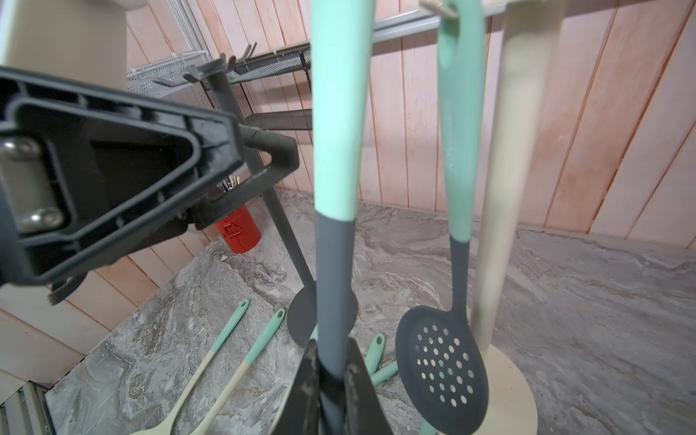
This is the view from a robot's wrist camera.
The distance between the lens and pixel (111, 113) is 79 millimetres.
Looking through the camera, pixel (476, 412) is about 203 millimetres away.
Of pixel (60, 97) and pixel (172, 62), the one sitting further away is pixel (172, 62).
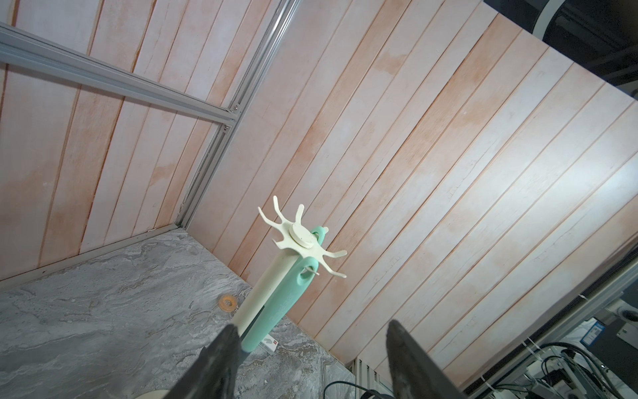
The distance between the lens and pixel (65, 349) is 353 millimetres.
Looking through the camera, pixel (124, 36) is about 348 millimetres away.
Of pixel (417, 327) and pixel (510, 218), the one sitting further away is pixel (417, 327).
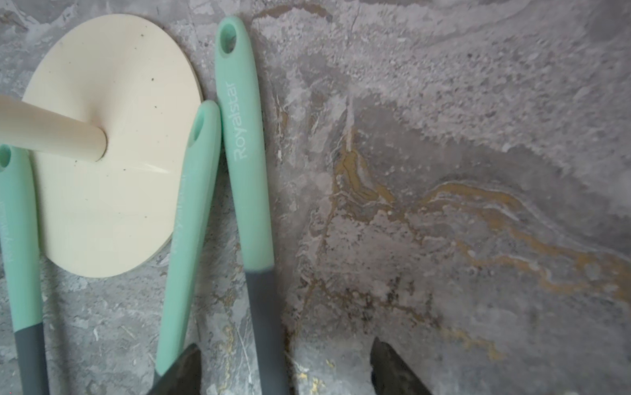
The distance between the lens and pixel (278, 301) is 120 millimetres.
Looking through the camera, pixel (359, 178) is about 122 millimetres away.
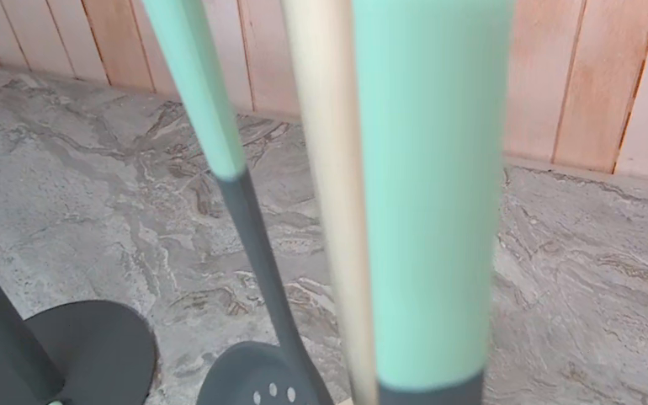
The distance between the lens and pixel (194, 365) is 477 millimetres.
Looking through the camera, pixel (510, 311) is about 464 millimetres away.
